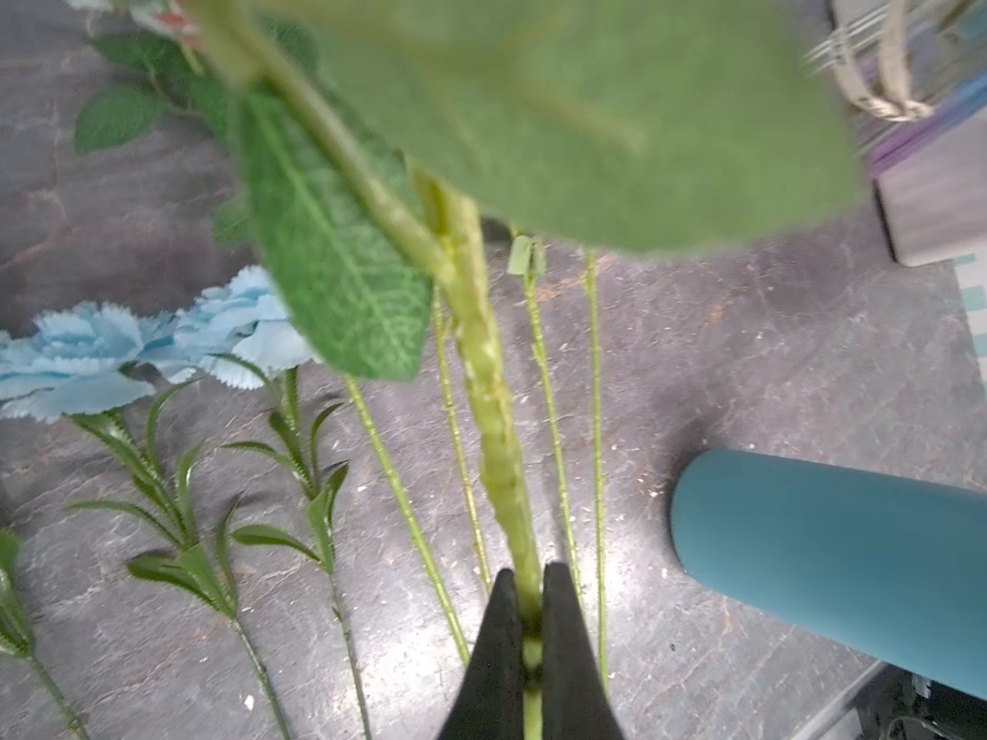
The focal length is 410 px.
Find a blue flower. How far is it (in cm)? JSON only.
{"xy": [52, 374], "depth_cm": 15.6}
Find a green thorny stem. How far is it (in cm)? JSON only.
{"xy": [599, 479], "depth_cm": 29.7}
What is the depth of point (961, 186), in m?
0.414
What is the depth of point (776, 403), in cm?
38.4
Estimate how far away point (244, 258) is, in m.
0.233
